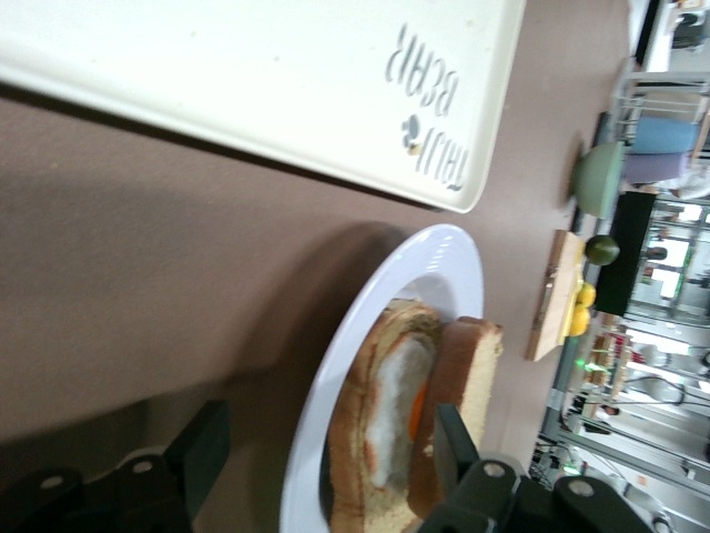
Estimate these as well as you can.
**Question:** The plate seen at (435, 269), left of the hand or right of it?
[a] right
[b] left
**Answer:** a

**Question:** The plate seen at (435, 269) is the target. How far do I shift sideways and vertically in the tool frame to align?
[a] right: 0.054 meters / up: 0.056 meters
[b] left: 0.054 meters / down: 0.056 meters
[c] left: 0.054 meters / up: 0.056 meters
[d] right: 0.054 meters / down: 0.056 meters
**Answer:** a

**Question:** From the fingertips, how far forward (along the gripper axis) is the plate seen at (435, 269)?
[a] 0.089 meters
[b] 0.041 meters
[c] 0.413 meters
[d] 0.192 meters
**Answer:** a

